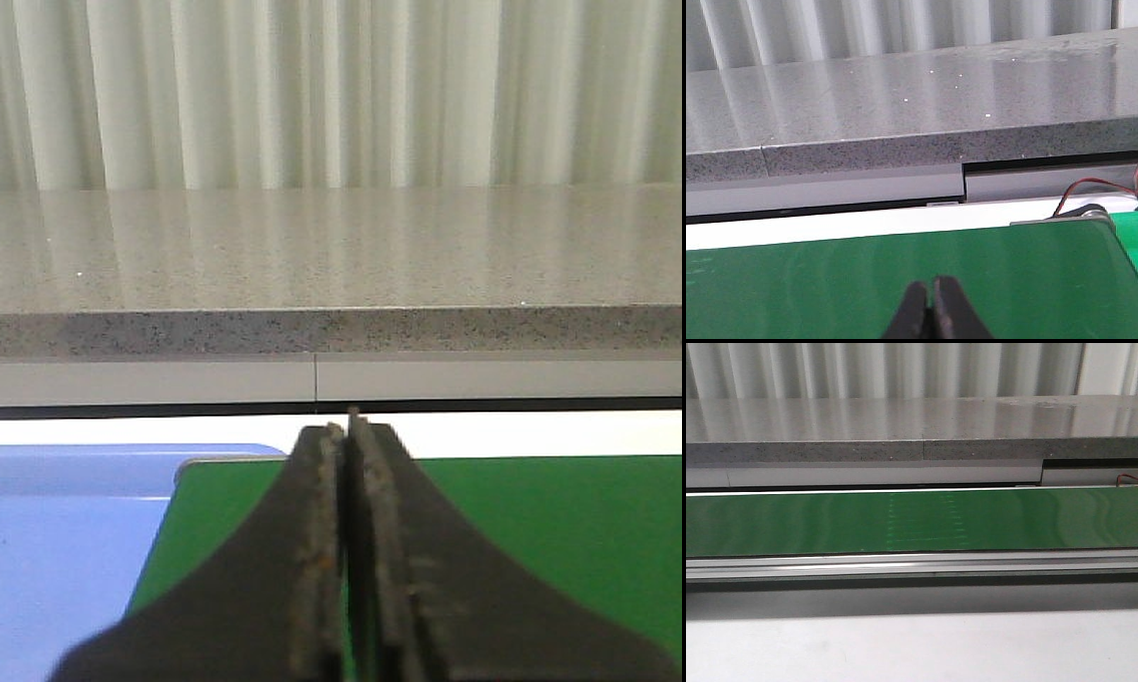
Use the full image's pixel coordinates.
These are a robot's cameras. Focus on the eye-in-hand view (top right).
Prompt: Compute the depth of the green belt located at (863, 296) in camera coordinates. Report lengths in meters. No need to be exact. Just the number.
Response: 0.33

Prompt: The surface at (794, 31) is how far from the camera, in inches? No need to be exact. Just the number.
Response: 41

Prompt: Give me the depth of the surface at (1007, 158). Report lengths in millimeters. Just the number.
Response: 544

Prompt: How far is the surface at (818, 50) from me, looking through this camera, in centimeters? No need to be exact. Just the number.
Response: 104

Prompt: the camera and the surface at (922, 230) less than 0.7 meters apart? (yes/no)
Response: yes

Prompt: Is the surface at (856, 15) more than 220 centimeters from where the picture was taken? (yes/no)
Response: no

